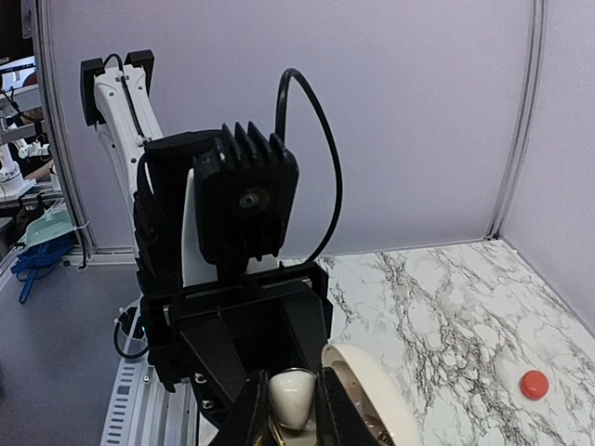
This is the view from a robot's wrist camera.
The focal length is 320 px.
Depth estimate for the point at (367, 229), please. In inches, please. 28.2 inches
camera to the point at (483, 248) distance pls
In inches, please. 26.2 inches
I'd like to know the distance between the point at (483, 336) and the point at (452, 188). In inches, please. 14.8 inches
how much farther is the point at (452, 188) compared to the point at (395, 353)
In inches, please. 10.3 inches
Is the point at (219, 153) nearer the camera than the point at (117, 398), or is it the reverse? The point at (219, 153)
